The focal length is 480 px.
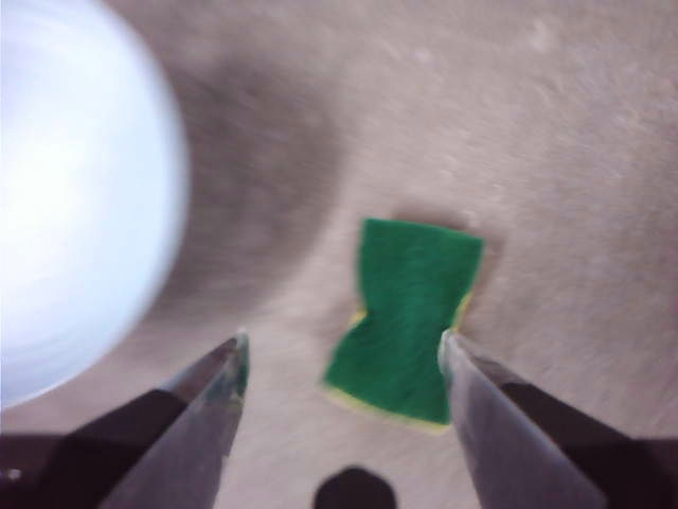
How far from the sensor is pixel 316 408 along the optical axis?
0.278 meters

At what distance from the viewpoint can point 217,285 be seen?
0.309 meters

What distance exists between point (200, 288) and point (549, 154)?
0.233 metres

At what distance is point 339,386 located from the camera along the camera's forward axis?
0.804 ft

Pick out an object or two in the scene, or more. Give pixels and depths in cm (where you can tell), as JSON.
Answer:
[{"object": "sponge", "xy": [408, 318], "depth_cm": 25.0}, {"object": "plate", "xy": [73, 190]}]

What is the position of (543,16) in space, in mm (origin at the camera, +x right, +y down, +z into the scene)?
(128, -154, 313)

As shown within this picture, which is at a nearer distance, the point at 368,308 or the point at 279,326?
the point at 368,308

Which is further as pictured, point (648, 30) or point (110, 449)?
point (648, 30)

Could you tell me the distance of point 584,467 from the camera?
0.231 feet

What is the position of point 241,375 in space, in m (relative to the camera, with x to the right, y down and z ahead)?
(-0.027, 0.031, 0.120)

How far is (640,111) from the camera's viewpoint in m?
0.282

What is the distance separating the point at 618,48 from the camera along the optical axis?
0.970ft

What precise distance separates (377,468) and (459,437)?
0.160 metres

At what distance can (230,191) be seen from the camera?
324 mm

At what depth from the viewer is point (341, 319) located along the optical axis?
28.8 cm

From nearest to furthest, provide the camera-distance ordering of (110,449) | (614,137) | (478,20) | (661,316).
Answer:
(110,449) < (661,316) < (614,137) < (478,20)

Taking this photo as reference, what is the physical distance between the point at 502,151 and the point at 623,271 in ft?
0.318

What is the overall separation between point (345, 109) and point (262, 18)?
0.352 feet
